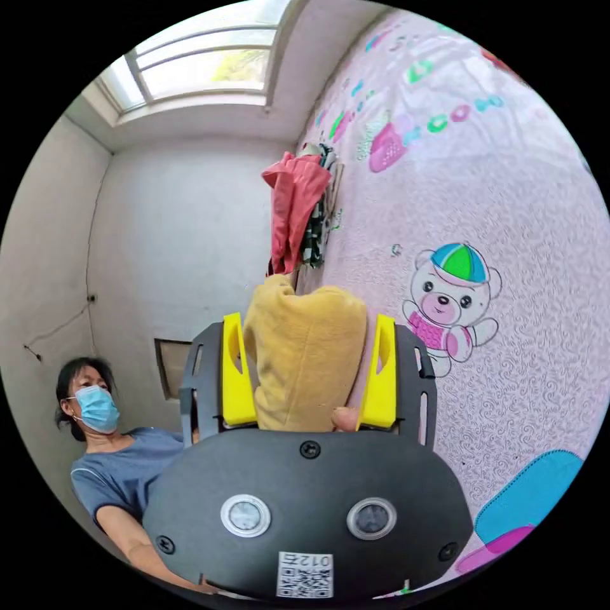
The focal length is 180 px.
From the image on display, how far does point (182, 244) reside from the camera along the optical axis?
6.358 feet

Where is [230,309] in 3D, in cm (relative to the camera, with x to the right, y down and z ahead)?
(-103.4, -1.3, 230.1)

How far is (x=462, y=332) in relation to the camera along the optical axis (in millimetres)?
168

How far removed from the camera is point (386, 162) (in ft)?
1.017

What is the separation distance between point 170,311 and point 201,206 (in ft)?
4.883

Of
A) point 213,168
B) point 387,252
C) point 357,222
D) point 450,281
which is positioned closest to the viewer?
point 450,281

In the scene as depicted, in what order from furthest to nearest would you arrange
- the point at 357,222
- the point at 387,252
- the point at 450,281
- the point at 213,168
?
1. the point at 213,168
2. the point at 357,222
3. the point at 387,252
4. the point at 450,281

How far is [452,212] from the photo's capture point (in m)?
0.181

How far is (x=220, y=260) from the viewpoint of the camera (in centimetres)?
214.0

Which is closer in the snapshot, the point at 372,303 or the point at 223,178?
the point at 372,303

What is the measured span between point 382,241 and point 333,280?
0.724ft

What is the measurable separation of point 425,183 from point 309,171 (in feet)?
1.353

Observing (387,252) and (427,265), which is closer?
(427,265)

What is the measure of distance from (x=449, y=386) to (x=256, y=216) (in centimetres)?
255.1

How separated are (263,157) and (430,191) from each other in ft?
9.179

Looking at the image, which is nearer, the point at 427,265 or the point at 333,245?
the point at 427,265

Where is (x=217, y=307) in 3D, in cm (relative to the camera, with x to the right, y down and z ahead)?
(-120.8, -4.7, 225.8)

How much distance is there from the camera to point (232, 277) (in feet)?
7.347

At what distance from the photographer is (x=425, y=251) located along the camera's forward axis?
232mm

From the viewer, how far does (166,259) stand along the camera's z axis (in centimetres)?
190.6

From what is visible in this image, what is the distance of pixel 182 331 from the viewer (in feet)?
7.103

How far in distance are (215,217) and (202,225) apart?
0.201m

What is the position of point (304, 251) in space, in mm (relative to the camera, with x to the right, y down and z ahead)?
(-5, -209, 616)
